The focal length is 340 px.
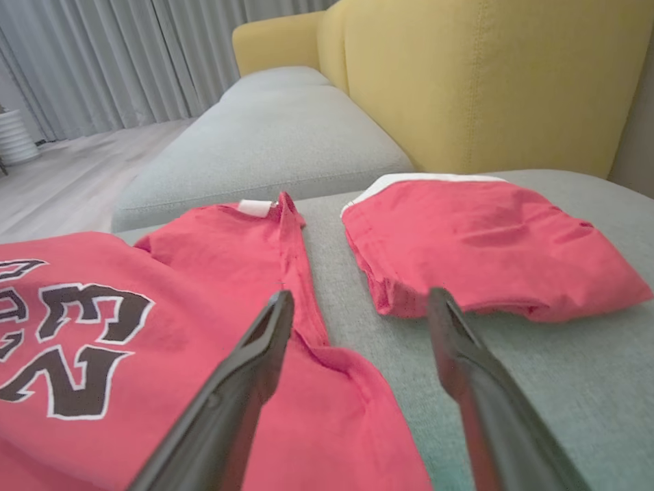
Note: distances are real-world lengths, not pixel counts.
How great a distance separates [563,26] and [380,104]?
1.801 ft

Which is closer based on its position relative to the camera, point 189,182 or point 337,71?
point 189,182

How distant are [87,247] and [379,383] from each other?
0.240m

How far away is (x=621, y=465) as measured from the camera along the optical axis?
0.117m

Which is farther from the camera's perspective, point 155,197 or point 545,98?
point 155,197

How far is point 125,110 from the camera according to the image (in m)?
3.379

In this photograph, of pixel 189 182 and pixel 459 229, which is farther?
pixel 189 182

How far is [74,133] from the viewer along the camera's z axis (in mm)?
3420

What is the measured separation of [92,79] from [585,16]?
12.807 ft

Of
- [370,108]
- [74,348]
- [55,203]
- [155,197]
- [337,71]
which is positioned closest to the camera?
[74,348]

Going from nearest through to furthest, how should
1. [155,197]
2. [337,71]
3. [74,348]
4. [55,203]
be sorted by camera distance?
1. [74,348]
2. [155,197]
3. [337,71]
4. [55,203]

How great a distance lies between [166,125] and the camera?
10.647 feet

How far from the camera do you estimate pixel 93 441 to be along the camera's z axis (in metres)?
0.147

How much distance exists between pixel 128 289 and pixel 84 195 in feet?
6.381

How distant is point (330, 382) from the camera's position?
15.3 centimetres

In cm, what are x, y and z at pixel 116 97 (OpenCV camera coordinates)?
(-193.1, -135.5, 332.7)

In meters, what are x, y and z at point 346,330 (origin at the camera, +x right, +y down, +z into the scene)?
(0.012, 0.051, 0.199)

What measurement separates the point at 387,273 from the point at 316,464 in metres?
0.108

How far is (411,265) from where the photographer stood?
200mm

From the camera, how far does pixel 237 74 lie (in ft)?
10.951

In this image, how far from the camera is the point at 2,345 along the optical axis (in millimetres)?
212

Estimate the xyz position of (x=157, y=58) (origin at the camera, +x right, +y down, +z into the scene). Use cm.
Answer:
(-150.6, -165.8, 321.6)

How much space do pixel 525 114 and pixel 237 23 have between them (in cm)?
336.6
